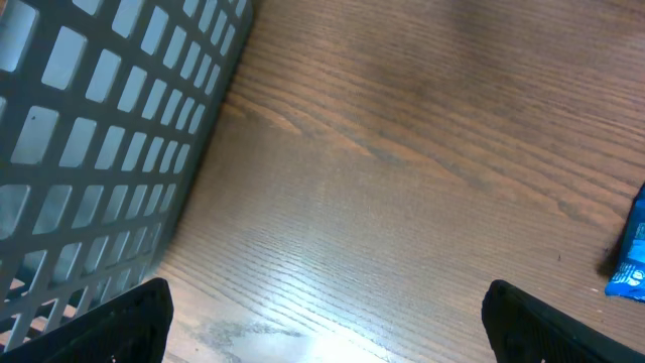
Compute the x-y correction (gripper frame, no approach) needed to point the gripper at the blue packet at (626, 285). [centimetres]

Shift 24.8 centimetres to the right and 12.1 centimetres down.

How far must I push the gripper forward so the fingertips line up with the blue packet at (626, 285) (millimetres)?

Close to 132 millimetres.

